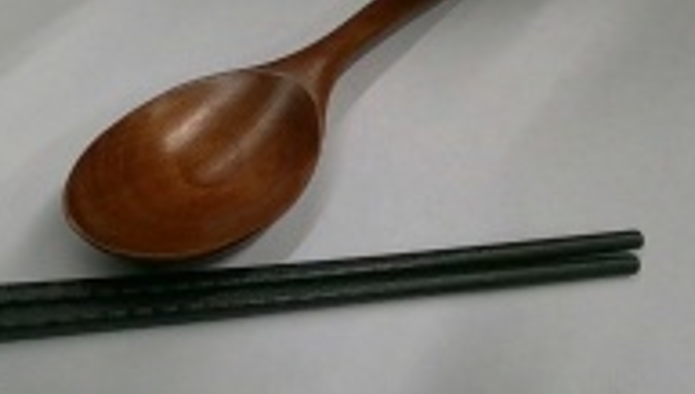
> What's the camera's distance to the point at (41,283)?
[1] 7 cm [2] 15 cm [3] 33 cm
2
> Can you tell how far the point at (66,121) is from the camera?
[1] 40 cm [2] 8 cm [3] 18 cm [4] 86 cm
3
> Who is nearer to the camera, the point at (349,124) or the point at (34,182)?
[1] the point at (349,124) [2] the point at (34,182)
2
> what is distance between the point at (305,294) and the point at (34,182)
[1] 2 cm [2] 3 cm [3] 7 cm [4] 5 cm
3
> depth of the point at (106,146)
[1] 16 cm [2] 32 cm [3] 63 cm
1
> What's the z-distance of the point at (305,294) from the camera?
[1] 26 cm [2] 16 cm
2
